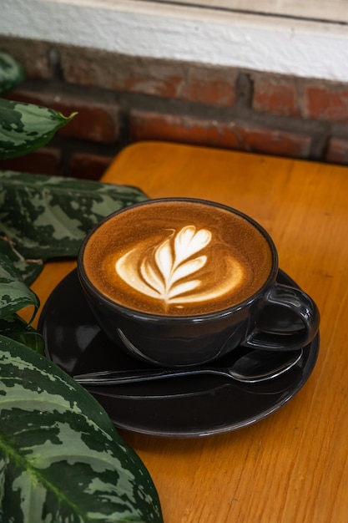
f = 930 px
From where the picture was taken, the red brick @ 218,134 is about 81.2 centimetres away.
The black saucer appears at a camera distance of 52.3 centimetres.
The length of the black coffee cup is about 14.3 centimetres.
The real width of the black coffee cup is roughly 9.7 centimetres.
